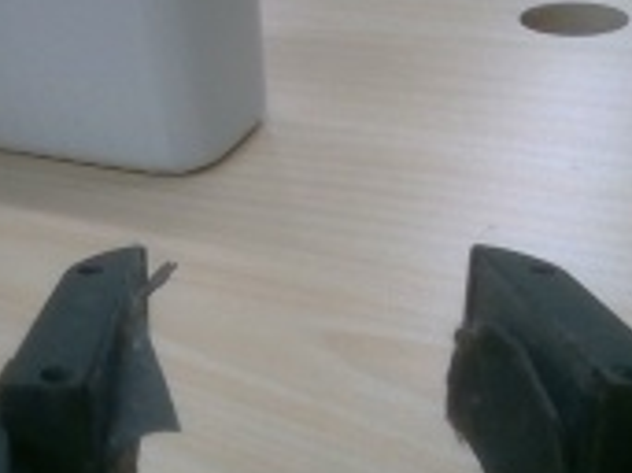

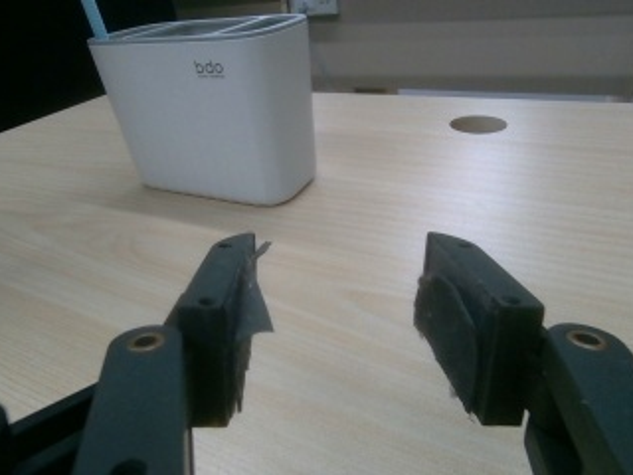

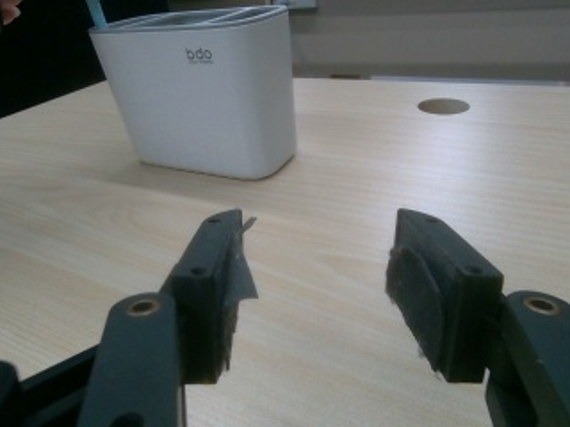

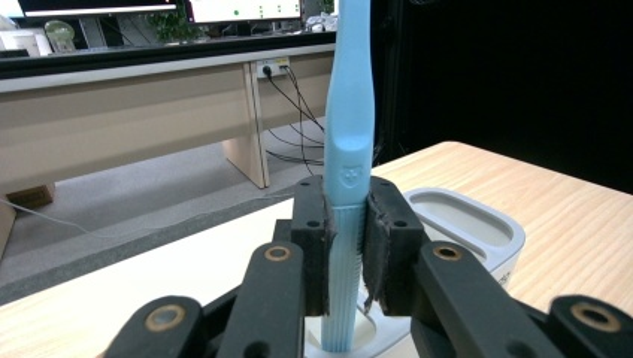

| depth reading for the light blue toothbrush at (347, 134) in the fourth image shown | 82 millimeters |
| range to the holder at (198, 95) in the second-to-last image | 269 millimeters |
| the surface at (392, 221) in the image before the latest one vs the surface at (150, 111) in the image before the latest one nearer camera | the surface at (392, 221) in the image before the latest one |
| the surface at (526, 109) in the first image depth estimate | 322 millimeters |
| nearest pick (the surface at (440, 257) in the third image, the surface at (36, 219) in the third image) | the surface at (440, 257) in the third image |
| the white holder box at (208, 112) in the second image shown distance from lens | 268 millimeters |
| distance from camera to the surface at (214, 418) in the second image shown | 77 millimeters |
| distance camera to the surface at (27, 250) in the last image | 1429 millimeters |
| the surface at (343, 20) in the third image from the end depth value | 1589 millimeters |
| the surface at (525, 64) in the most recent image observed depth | 934 millimeters |
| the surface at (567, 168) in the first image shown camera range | 282 millimeters |
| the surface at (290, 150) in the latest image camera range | 2108 millimeters |
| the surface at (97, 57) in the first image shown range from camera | 269 millimeters |
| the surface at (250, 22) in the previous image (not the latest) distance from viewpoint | 235 millimeters |
